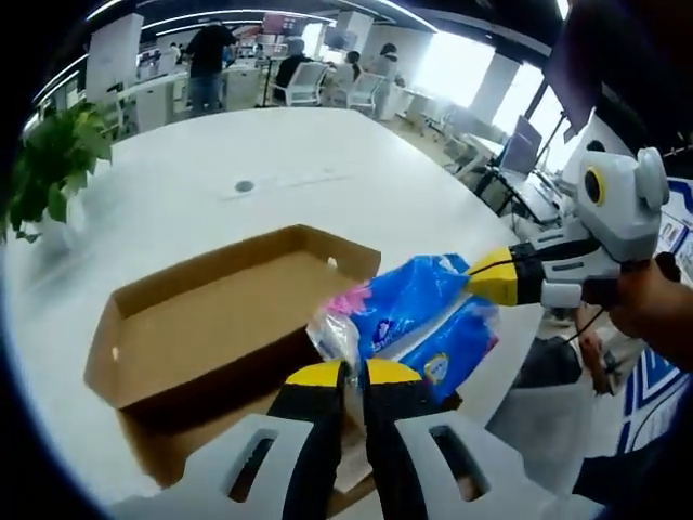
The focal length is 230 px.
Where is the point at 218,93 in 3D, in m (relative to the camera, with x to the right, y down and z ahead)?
(-1.547, -1.854, 1.728)

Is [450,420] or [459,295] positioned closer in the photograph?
[450,420]

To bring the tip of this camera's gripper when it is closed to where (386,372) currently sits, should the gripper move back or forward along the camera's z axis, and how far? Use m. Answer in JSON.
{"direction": "back", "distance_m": 0.035}

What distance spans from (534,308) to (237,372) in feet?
1.991

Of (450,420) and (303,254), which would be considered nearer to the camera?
(450,420)

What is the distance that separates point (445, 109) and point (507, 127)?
130.9cm

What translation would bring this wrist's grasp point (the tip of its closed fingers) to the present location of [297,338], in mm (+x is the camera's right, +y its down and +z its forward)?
(-51, 24, 72)

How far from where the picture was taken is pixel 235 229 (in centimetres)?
34.3

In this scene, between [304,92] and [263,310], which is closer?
[263,310]

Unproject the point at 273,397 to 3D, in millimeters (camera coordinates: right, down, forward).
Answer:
(-90, 153, 207)

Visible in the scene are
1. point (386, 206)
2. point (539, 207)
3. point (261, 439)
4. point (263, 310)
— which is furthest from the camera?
point (539, 207)

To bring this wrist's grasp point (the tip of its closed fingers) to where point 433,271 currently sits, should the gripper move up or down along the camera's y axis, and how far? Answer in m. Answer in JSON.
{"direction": "up", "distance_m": 0.041}

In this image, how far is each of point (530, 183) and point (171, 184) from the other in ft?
4.305

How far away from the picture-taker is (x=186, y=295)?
9.03 inches

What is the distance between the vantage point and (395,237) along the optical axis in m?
0.433

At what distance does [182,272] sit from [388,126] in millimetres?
4153

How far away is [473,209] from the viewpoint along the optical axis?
0.628 m

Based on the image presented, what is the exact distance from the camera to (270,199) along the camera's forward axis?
410 millimetres

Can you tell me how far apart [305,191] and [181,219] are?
25.9 cm

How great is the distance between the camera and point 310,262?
29.8 cm

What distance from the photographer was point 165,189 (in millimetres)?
352

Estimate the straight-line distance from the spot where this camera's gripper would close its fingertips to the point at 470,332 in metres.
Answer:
0.079

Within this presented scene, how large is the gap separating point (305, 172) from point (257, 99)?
108.26 inches

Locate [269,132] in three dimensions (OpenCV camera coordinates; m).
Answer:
(-0.272, -0.395, 0.608)

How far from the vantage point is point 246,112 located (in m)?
0.710

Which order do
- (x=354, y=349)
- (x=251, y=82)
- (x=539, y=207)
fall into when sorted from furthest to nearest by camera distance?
(x=251, y=82)
(x=539, y=207)
(x=354, y=349)

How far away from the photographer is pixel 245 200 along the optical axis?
0.391 m
